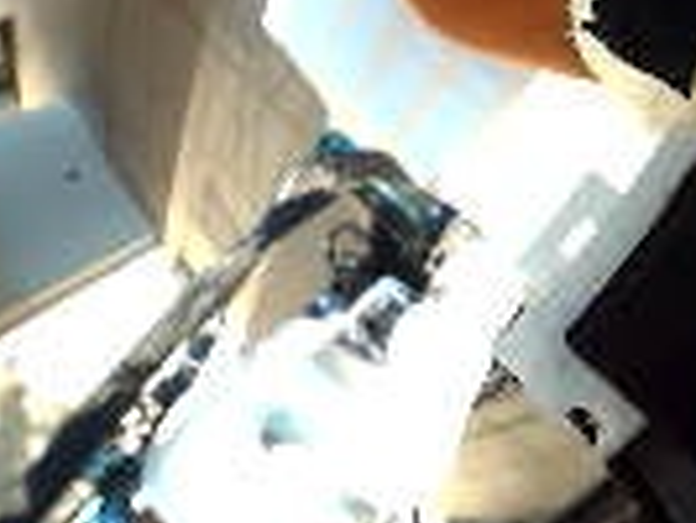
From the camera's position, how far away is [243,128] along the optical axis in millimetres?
1911

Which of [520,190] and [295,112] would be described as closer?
[520,190]

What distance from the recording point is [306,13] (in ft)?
1.331

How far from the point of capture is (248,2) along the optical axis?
58.86 inches

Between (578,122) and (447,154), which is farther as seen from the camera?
(447,154)

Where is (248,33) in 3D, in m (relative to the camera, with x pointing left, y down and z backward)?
(0.485, -0.967, -1.581)

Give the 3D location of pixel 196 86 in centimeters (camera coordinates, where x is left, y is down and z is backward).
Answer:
(86.8, -89.8, -201.8)

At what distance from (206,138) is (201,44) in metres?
0.529

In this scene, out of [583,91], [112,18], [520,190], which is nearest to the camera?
[583,91]

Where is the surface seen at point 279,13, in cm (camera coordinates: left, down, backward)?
(9.7, -29.5, -42.9)

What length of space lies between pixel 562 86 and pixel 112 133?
147.31 inches

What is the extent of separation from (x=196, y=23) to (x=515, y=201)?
6.758 feet

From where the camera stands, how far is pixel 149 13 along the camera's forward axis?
2046 mm

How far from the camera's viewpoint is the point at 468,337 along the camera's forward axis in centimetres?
37.2

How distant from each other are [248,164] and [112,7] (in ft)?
5.850

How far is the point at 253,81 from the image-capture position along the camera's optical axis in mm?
1702

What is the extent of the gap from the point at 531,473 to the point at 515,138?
7.019ft

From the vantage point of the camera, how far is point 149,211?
3282 mm

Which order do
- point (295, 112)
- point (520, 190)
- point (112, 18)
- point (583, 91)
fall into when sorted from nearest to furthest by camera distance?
point (583, 91) < point (520, 190) < point (295, 112) < point (112, 18)

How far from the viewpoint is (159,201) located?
3028 mm

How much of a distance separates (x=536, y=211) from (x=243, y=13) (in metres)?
1.705

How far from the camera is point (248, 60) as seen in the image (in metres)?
1.657
